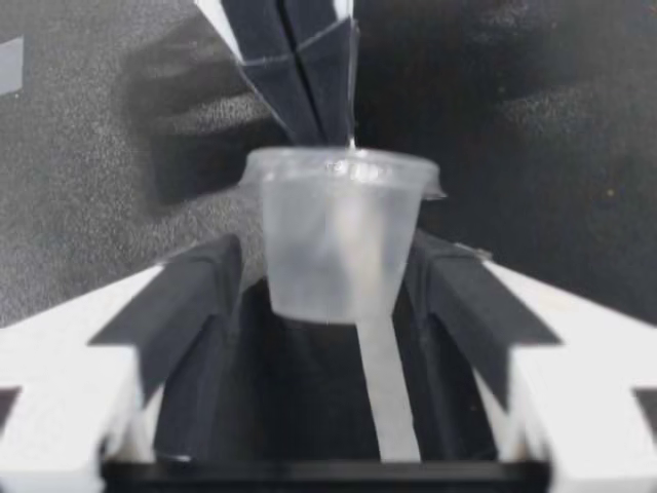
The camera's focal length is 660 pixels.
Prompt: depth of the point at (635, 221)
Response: 14.8 cm from the camera.

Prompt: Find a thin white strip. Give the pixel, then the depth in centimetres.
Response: (389, 390), 14.7 cm

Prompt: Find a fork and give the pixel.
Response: I don't see the fork anywhere in the frame.

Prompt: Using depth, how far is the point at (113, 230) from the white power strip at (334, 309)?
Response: No white power strip in view, so I can't say.

